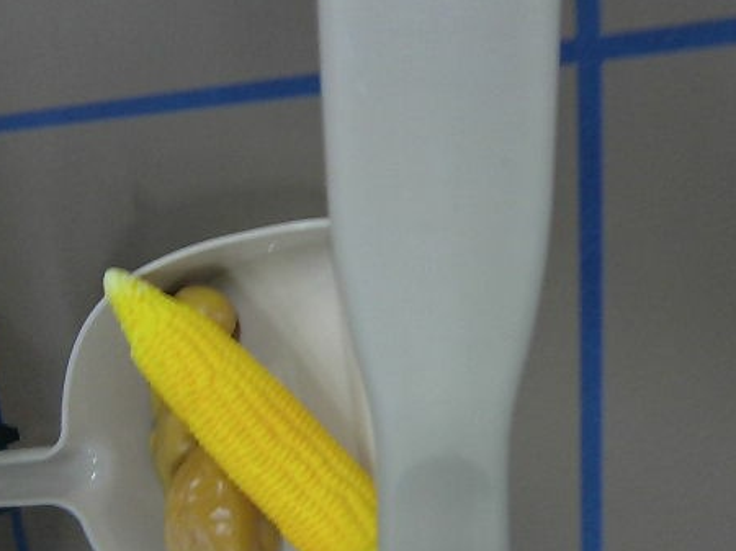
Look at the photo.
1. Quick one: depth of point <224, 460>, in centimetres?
37.2 cm
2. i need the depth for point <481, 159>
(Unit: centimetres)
11.6 cm
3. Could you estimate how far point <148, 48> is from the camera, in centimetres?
41.6 cm
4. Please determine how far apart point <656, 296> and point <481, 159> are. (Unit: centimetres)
24.2 cm
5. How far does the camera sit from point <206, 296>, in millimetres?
407 mm
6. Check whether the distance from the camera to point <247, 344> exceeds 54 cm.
no
